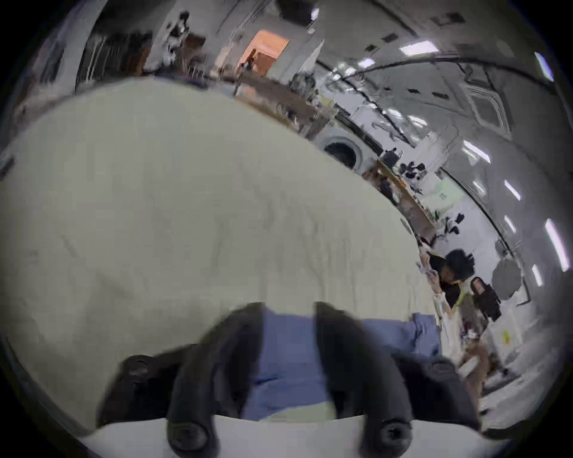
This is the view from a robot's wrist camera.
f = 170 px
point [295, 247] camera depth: 26.9 cm
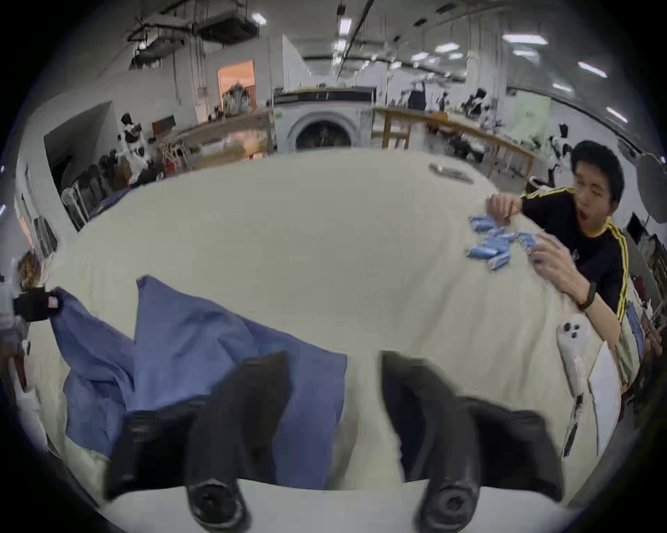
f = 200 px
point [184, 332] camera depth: 18.9 cm
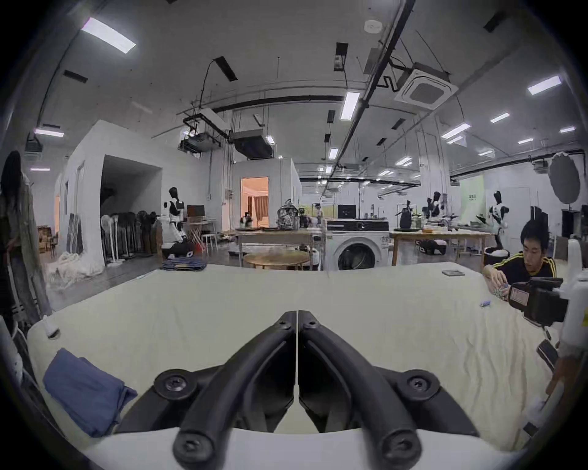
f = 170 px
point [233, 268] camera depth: 102.0 cm
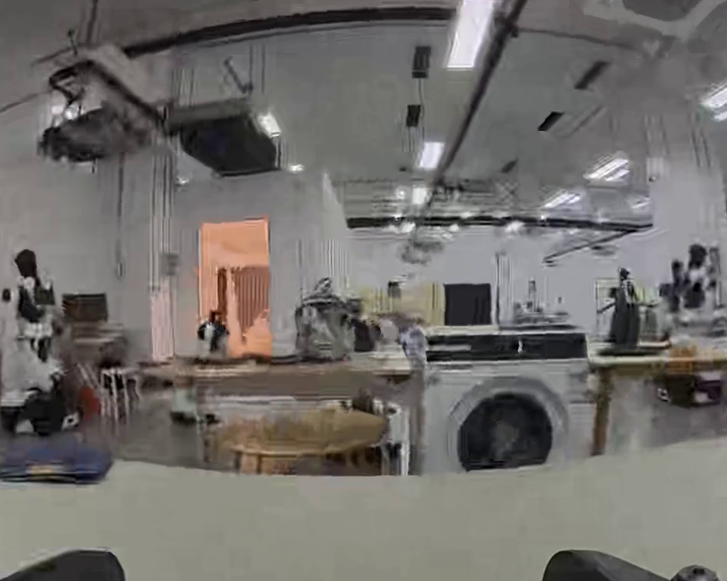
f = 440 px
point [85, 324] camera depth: 461.6 cm
